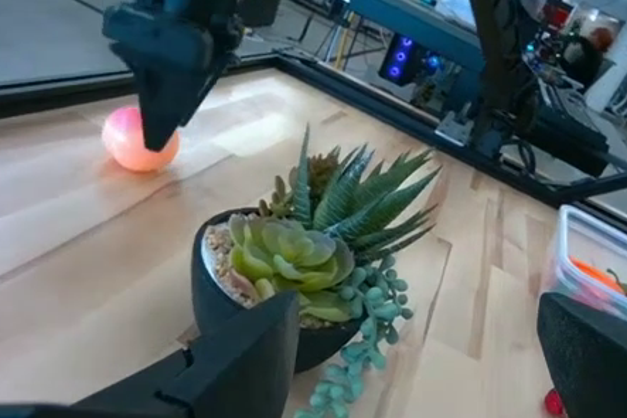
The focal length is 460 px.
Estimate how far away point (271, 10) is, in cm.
345.1
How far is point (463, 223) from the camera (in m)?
0.51
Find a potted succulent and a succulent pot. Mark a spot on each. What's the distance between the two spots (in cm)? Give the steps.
Potted succulent: pixel (305, 243), depth: about 22.6 cm
Succulent pot: pixel (215, 306), depth: about 21.3 cm
Difference in the image plane: about 4.9 cm
Depth difference = 22.6 - 21.3 = 1.3 cm
Distance = sqrt(difference in the image plane^2 + depth difference^2) = sqrt(4.9^2 + 1.3^2) = 5.1 cm
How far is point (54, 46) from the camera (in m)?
2.16
